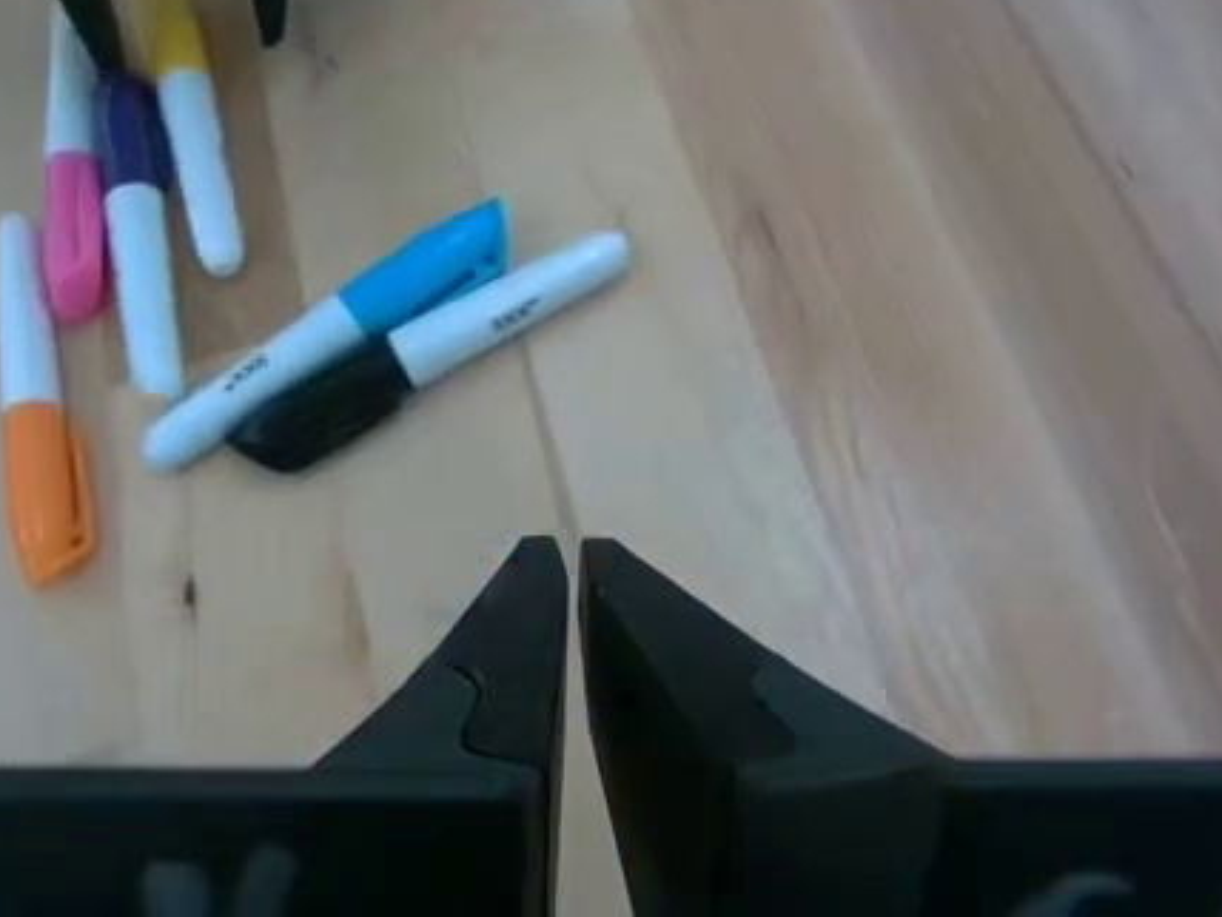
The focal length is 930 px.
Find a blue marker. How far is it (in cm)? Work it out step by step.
Position in the image: (454, 257)
Opposite edges: (143, 445), (506, 226)
Size in the image = √((506 − 143)² + (445 − 226)²) = 424 px
True size ≈ 8.6 cm
Distance from the camera = focal length × true size ÷ size in the image = 930 × 8.6 ÷ 424 = 18.9 cm
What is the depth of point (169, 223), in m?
0.21
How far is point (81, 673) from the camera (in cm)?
18.0
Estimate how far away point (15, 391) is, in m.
0.19
